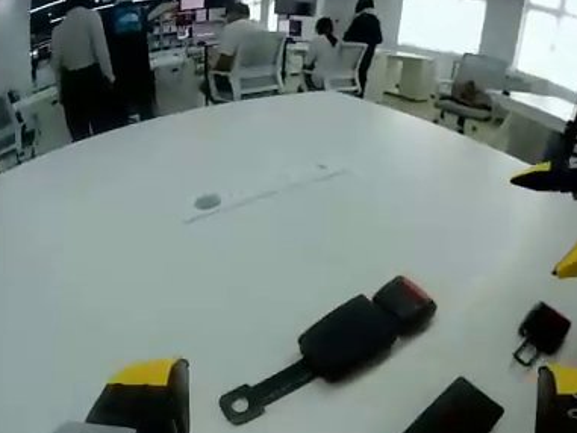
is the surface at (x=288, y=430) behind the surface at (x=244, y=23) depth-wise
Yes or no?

no

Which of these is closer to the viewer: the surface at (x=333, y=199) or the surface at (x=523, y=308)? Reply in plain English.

Of the two, the surface at (x=333, y=199) and the surface at (x=523, y=308), the one nearest the camera is the surface at (x=523, y=308).

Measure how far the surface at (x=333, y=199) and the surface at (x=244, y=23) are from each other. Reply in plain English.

Measured point to point, the surface at (x=333, y=199) and the surface at (x=244, y=23) are 285.9 centimetres apart.

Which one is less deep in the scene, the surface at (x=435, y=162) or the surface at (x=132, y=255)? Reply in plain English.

Looking at the surface at (x=435, y=162) and the surface at (x=132, y=255), the camera sits closer to the surface at (x=132, y=255).

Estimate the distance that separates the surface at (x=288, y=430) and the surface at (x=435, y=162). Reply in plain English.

The surface at (x=288, y=430) and the surface at (x=435, y=162) are 60.7 centimetres apart.

